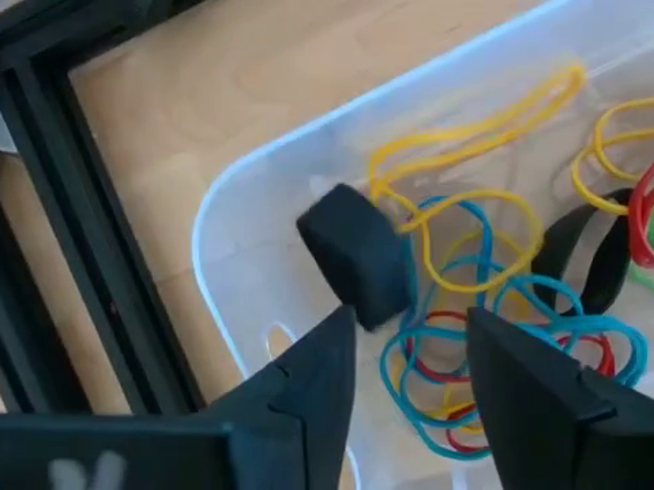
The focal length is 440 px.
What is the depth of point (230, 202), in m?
0.185
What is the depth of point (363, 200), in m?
0.156
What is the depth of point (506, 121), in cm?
16.8
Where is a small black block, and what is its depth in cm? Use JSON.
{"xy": [354, 242], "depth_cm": 15.3}
